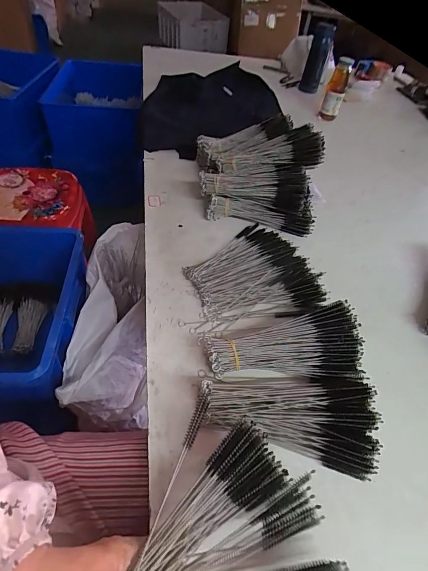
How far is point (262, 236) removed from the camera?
24.43 inches

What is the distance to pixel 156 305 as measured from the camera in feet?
1.664

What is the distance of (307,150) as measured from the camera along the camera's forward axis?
1.998 feet

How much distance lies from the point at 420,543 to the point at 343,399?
0.149 m

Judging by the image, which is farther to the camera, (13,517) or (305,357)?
(305,357)

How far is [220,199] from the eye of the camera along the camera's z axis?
2.113ft

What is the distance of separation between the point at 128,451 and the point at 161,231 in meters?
0.363

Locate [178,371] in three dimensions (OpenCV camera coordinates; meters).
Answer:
(-0.045, 0.111, 0.433)

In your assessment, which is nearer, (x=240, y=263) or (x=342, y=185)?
(x=240, y=263)

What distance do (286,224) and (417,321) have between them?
0.272 metres

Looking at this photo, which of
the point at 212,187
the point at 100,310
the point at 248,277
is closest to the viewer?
the point at 248,277

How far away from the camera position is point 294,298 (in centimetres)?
52.7

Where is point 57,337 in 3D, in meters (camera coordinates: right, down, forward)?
(-0.312, 0.104, 0.675)

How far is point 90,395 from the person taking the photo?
0.665m

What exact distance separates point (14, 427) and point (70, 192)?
79.0 cm

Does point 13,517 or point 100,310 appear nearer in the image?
point 13,517

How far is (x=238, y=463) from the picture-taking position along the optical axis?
30.3 centimetres

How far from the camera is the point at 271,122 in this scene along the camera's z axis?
704mm

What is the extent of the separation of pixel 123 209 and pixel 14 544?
1535 mm

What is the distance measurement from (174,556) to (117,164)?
56.55 inches

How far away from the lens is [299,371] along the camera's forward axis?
0.440m

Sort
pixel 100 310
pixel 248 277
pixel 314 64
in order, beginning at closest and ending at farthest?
1. pixel 248 277
2. pixel 100 310
3. pixel 314 64

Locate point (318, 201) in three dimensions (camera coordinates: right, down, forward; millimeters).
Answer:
(229, -184, 736)
